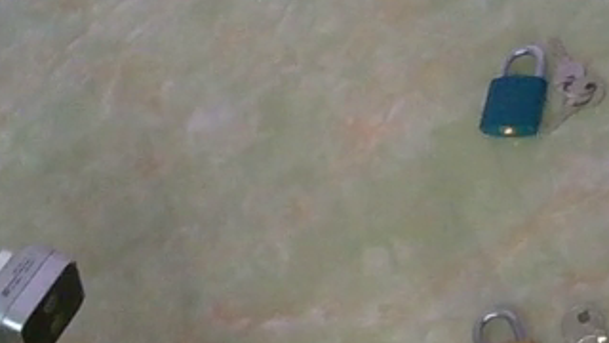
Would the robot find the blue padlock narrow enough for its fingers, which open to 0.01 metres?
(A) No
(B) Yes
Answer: (A) No
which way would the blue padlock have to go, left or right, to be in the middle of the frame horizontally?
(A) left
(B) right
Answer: (A) left
